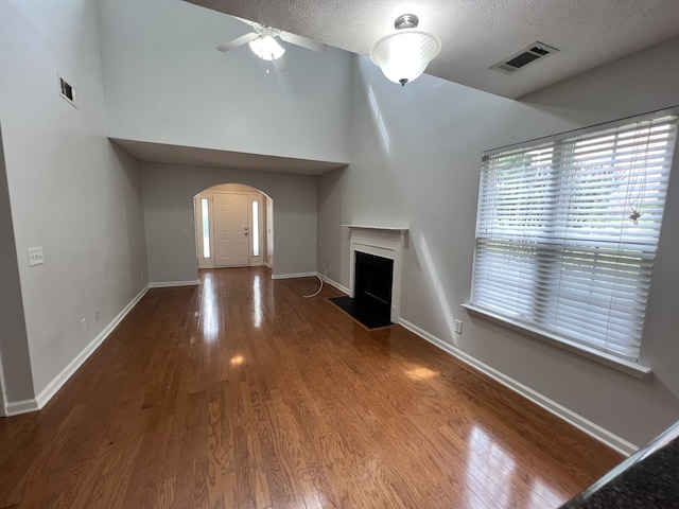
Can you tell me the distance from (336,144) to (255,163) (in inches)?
57.3

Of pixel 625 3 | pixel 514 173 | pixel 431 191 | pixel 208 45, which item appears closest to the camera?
pixel 625 3

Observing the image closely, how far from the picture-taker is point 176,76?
3.52 m

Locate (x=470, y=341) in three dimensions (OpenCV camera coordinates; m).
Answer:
(1.19, 0.80, 2.53)

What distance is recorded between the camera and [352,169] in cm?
456

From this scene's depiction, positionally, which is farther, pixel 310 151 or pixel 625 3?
pixel 310 151

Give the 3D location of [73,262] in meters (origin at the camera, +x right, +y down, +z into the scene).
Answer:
(-2.25, 0.07, 2.35)

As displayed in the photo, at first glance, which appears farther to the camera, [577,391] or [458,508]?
[577,391]

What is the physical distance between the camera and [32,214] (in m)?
1.86

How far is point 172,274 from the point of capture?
5.19 m

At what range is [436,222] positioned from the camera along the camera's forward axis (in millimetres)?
2863

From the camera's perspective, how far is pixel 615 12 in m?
1.20

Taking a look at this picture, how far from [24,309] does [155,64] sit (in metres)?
3.18

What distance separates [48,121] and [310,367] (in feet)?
9.07

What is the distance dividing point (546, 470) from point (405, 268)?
2140mm

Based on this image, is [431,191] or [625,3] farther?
[431,191]

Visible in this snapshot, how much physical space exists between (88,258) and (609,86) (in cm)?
419

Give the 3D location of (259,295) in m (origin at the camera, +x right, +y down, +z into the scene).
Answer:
(-1.35, 0.69, 4.69)

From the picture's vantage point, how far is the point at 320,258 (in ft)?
19.9

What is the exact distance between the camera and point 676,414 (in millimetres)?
1401

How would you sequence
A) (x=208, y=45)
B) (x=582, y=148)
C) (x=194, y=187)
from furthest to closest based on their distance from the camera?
1. (x=194, y=187)
2. (x=208, y=45)
3. (x=582, y=148)

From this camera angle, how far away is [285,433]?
66.9 inches

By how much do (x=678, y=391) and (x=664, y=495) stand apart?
1722 mm
